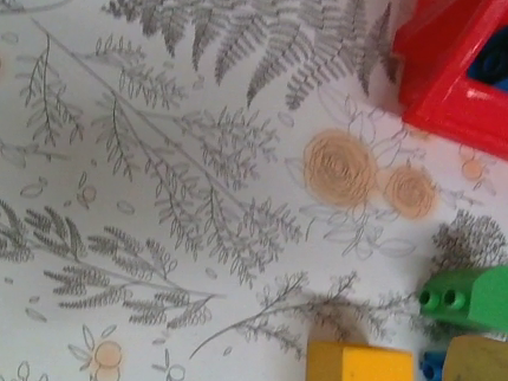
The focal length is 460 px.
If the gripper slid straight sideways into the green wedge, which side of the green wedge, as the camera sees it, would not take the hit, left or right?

Right.

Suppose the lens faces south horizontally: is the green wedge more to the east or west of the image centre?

West.

